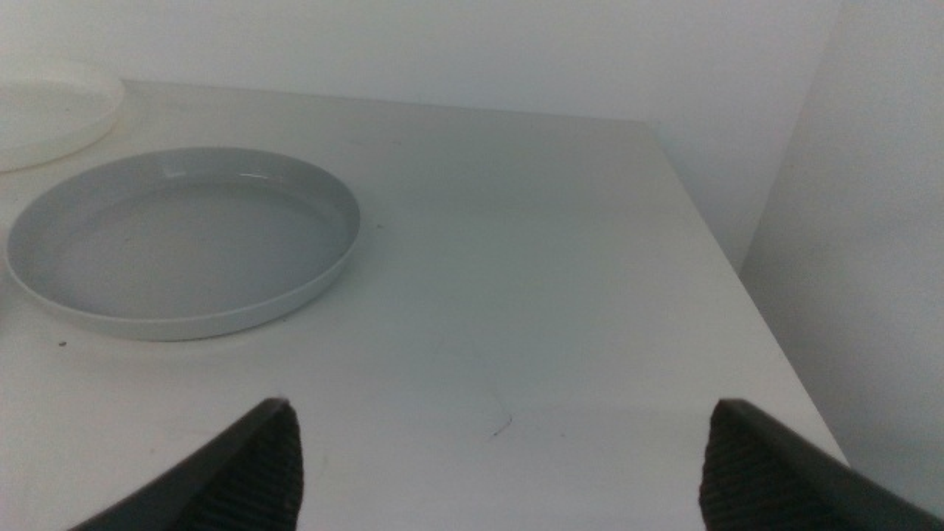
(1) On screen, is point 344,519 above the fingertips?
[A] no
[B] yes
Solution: [A] no
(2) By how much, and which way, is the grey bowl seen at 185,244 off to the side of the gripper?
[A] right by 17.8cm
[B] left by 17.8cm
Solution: [B] left by 17.8cm
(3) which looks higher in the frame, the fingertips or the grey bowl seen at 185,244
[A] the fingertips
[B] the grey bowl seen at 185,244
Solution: [B] the grey bowl seen at 185,244
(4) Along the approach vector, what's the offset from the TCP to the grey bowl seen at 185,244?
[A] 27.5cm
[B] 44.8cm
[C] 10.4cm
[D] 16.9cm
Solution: [A] 27.5cm
